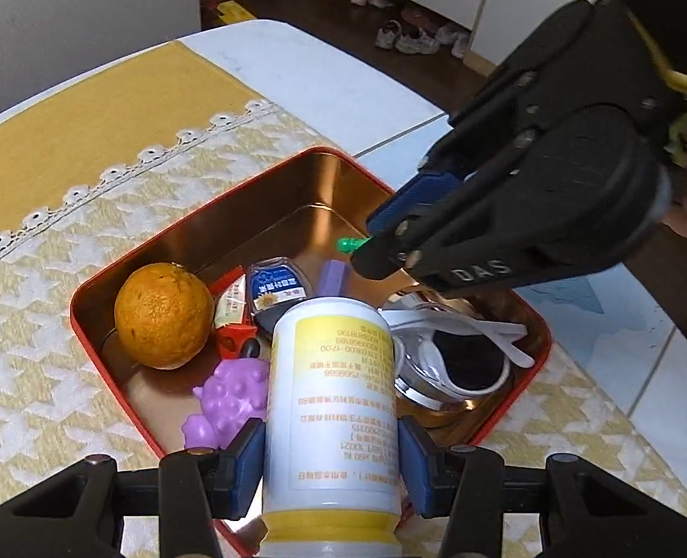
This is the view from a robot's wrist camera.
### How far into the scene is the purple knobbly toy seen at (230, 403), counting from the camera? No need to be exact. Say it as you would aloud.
Eight inches.

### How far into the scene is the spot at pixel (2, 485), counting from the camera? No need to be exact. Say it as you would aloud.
Eight inches.

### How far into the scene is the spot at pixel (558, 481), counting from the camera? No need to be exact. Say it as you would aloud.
Three inches.

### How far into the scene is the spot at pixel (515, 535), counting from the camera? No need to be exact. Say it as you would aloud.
Nine inches.

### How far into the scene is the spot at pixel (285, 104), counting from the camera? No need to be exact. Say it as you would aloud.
Sixteen inches.

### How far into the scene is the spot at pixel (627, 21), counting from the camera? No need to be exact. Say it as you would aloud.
Four inches.

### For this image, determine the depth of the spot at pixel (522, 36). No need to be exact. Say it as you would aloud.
Sixty-six inches.

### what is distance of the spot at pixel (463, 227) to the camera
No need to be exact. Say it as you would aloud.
Five inches.

